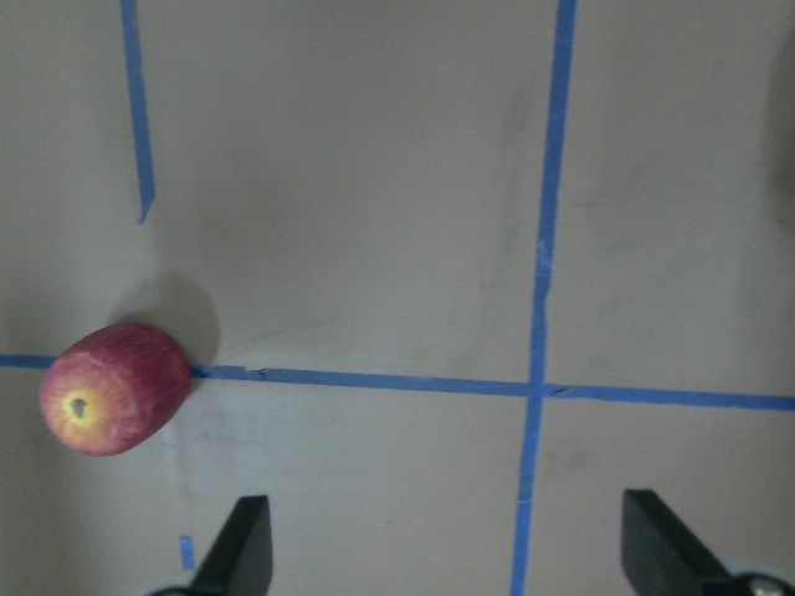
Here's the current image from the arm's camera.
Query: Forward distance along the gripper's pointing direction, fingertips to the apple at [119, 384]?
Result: 168 mm
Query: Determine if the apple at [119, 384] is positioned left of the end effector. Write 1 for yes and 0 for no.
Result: 1
